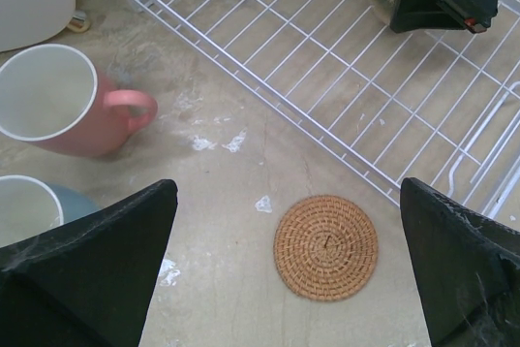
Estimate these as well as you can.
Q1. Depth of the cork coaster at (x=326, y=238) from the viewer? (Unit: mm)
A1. 362 mm.

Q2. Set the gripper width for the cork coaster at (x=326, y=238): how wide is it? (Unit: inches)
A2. 3.9 in.

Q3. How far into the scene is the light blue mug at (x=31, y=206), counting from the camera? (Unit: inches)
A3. 12.5 in.

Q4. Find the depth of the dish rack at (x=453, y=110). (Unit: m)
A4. 0.414 m.

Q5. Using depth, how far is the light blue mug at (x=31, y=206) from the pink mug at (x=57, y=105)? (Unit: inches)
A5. 3.7 in.

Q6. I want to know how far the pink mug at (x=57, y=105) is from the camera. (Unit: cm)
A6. 35.1 cm.

